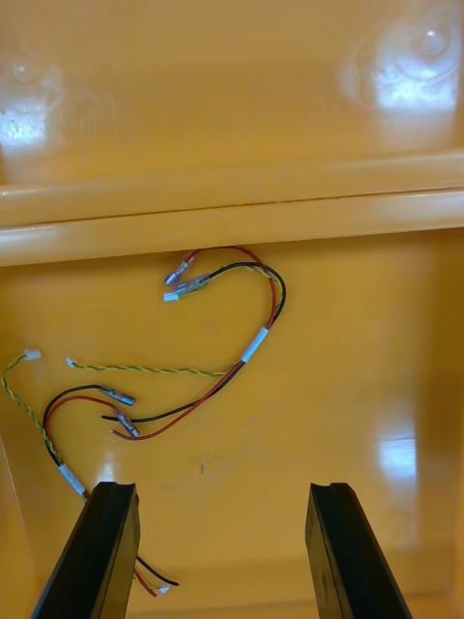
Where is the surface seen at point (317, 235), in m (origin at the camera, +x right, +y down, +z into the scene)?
(0.037, -0.029, 0.151)

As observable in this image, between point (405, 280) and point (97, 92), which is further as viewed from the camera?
point (405, 280)

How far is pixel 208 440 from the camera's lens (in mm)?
245

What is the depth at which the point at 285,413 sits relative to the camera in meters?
0.241

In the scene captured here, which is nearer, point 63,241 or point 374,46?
point 63,241

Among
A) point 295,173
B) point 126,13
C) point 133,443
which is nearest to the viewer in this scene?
point 295,173

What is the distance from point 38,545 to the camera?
0.264 metres

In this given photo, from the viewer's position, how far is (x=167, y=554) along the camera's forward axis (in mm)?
268

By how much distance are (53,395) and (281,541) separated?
18.6cm

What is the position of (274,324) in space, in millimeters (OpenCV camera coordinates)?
(30, 9, 226)

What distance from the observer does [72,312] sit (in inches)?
8.73

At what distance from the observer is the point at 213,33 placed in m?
0.187

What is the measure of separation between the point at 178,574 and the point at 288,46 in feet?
1.116

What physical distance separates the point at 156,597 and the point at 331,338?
230 millimetres

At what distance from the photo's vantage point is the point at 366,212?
5.85 inches

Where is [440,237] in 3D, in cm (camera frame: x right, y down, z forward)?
(12.2, -4.1, 21.4)

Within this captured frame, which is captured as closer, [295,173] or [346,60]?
[295,173]

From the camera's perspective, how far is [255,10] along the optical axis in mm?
185

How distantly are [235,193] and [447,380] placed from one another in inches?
7.35

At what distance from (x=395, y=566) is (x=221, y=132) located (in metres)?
0.315

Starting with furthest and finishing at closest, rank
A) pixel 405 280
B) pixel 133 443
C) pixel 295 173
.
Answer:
pixel 133 443
pixel 405 280
pixel 295 173

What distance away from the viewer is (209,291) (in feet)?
0.723

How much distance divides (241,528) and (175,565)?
56 mm
